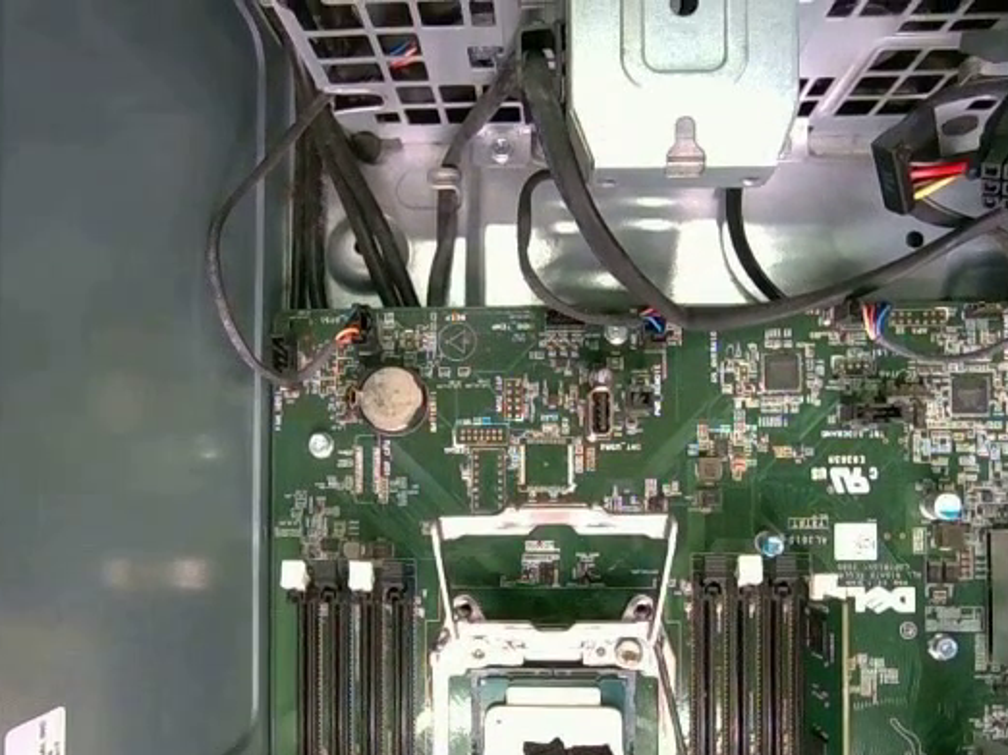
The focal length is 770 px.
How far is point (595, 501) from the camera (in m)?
0.24
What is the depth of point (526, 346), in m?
0.24
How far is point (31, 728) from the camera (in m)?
0.14
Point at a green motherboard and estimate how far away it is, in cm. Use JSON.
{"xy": [794, 493], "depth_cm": 23.8}
